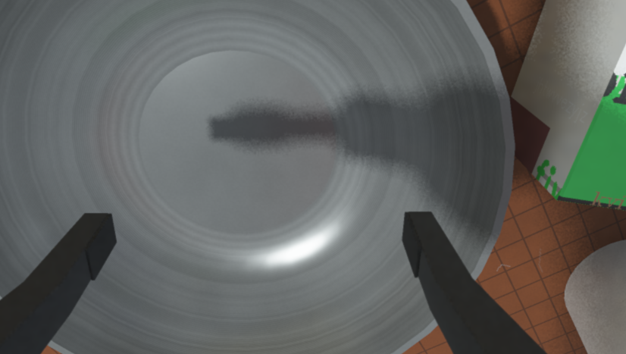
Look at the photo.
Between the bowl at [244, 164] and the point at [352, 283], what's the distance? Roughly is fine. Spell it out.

Seven centimetres.

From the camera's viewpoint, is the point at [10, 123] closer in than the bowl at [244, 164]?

Yes.

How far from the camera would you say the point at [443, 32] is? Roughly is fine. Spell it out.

Sixteen centimetres.

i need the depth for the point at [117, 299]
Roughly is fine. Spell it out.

Twenty-one centimetres.

